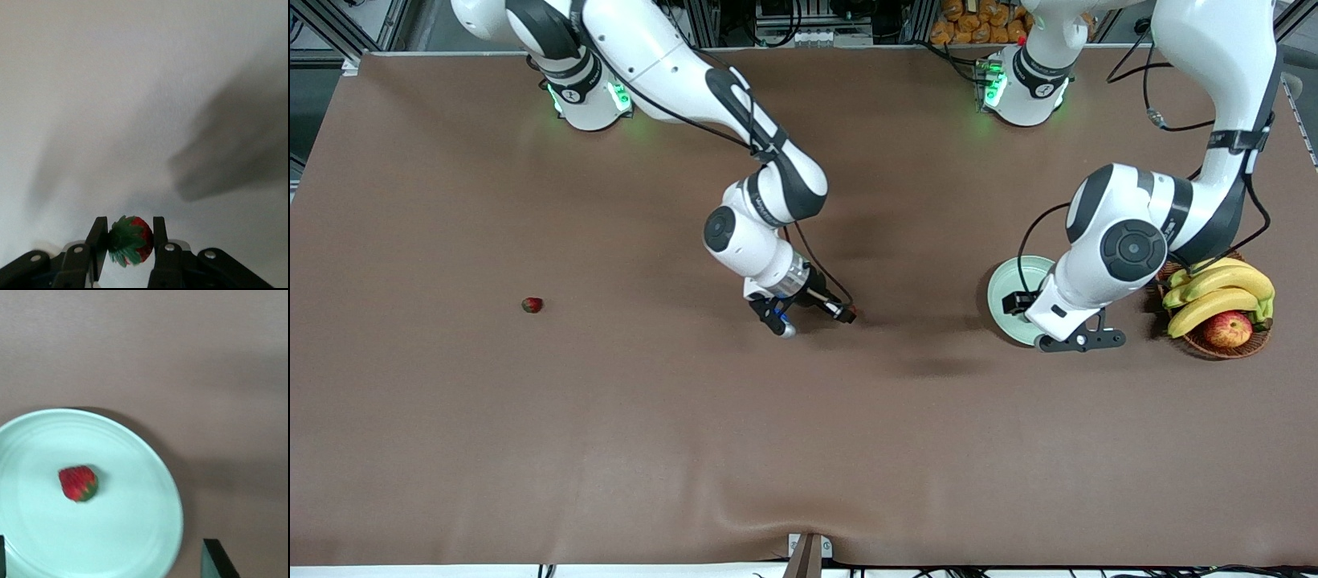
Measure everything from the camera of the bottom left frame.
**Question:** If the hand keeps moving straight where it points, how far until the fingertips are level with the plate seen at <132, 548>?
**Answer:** Roughly 151 millimeters

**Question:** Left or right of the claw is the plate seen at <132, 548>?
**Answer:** Right

